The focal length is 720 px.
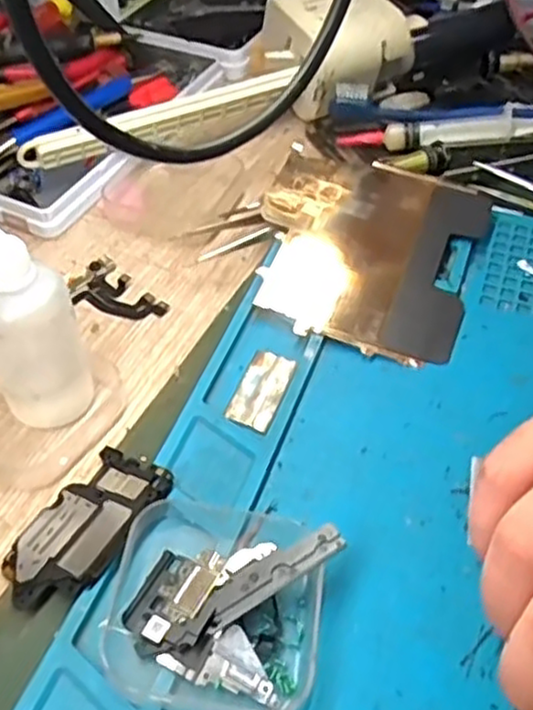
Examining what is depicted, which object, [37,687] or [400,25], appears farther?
[400,25]

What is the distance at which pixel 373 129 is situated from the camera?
411 millimetres

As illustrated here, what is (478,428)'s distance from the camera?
27.8 centimetres

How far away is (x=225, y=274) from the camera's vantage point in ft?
1.15

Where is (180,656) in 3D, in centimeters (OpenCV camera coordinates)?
(-2.6, 9.1, 21.3)

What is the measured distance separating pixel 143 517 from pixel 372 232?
183mm

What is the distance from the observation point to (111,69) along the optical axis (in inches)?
17.73

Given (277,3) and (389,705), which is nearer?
(389,705)

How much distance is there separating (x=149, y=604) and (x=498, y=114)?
0.32 meters

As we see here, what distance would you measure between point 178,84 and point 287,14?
0.09 m

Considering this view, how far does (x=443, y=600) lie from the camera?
23.5 centimetres

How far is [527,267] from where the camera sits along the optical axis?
34.3 cm

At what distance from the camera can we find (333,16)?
0.696 feet

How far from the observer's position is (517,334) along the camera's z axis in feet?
1.03

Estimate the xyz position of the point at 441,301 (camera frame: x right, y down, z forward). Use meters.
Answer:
(0.077, -0.024, 0.323)

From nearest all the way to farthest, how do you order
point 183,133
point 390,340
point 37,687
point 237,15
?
point 37,687 → point 390,340 → point 183,133 → point 237,15

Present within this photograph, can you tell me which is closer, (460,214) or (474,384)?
(474,384)

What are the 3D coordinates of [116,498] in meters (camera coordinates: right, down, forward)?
(-0.053, 0.051, 0.252)

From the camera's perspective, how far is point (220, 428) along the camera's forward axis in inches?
10.90

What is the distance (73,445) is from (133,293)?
8.9cm

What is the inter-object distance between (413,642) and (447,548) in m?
0.04

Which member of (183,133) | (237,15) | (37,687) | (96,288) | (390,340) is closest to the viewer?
(37,687)

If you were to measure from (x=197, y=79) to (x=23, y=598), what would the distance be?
34.4cm
